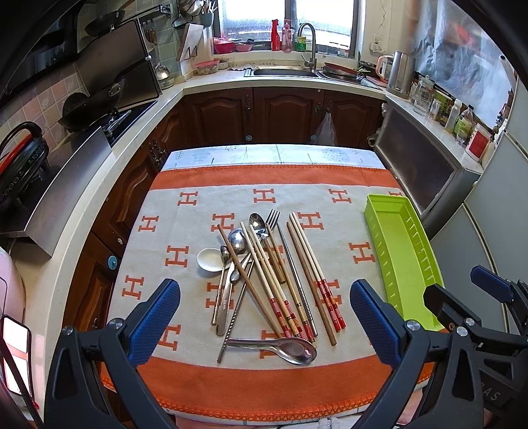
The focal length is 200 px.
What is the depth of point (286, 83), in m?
0.817
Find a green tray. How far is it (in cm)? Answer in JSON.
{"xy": [406, 256], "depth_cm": 33.8}
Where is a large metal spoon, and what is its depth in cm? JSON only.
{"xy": [296, 350], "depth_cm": 24.9}
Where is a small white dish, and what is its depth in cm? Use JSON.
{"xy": [210, 261], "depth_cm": 33.2}
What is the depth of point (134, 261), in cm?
34.4
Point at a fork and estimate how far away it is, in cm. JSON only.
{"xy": [272, 219], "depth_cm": 40.1}
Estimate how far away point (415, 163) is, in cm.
69.3
